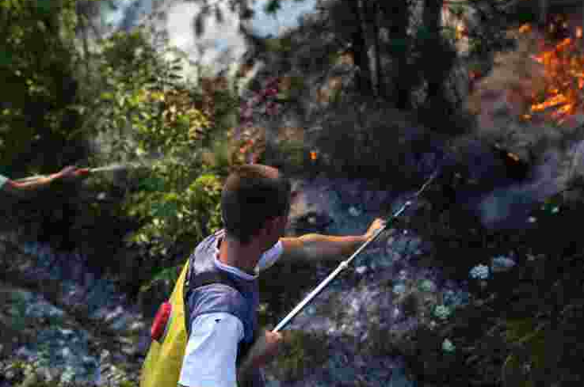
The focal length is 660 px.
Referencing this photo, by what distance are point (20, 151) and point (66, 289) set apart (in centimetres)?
175

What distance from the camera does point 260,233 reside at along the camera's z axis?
2513 mm

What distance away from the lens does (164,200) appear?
19.5 ft

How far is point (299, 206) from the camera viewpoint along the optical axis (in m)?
6.46

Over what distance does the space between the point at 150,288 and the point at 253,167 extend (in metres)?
3.73

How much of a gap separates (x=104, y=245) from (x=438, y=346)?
3786mm

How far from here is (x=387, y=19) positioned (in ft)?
20.6

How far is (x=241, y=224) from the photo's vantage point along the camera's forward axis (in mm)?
2494

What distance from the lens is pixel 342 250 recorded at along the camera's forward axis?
11.0 ft

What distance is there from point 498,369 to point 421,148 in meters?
2.55

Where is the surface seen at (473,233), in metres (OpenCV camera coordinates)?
(1.54, 0.34, 5.59)

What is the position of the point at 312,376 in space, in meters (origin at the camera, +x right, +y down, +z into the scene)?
(0.16, 1.42, 5.06)

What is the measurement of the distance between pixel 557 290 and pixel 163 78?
15.0 feet

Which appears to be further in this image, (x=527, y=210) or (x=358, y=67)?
(x=358, y=67)

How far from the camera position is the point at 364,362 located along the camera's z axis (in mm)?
5017

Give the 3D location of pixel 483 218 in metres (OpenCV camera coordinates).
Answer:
(1.66, 0.21, 5.71)

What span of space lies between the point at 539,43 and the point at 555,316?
3138mm

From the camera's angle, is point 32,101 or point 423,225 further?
point 32,101

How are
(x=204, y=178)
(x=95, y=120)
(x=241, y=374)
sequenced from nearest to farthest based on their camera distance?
(x=241, y=374), (x=204, y=178), (x=95, y=120)

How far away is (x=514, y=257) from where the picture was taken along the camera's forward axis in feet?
17.2

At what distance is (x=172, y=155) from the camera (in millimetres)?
6406

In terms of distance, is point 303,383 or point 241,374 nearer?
point 241,374

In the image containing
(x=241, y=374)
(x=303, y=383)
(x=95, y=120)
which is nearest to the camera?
(x=241, y=374)
